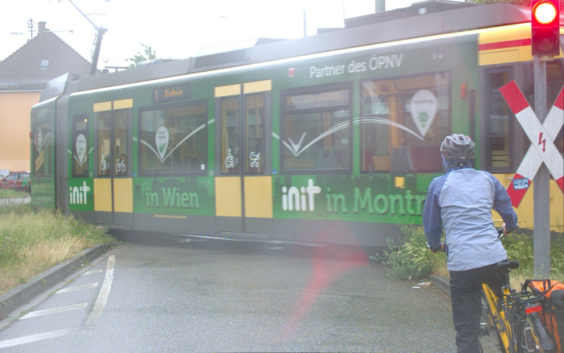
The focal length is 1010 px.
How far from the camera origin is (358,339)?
8.54 meters

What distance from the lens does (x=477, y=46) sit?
12206 millimetres

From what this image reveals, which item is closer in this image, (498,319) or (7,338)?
(498,319)

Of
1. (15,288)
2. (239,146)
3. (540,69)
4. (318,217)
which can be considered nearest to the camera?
(15,288)

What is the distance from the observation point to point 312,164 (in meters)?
14.4

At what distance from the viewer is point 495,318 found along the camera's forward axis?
18.8 feet

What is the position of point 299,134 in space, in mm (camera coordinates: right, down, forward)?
(289, -556, 14856)

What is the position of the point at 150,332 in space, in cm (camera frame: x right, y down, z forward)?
(-114, 139, 882)

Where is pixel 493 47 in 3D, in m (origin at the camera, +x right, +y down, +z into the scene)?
(2.56, -1.49, 12.07)

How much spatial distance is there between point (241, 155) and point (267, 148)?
78cm

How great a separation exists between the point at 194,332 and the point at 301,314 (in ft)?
4.59

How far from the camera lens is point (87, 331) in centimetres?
892

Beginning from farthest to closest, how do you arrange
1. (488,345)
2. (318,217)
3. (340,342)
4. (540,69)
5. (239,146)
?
(239,146)
(318,217)
(540,69)
(340,342)
(488,345)

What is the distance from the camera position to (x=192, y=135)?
1716 cm

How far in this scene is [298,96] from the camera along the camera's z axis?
14.9 metres

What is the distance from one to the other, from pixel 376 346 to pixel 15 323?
3.35 metres

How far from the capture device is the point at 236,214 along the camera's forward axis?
16.2 m

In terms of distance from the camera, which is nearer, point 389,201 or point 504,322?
point 504,322

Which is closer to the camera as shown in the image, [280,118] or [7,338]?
[7,338]

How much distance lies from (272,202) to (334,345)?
724 cm

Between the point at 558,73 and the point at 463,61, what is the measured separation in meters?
1.26

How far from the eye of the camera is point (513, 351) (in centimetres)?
606

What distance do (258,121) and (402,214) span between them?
4.73m
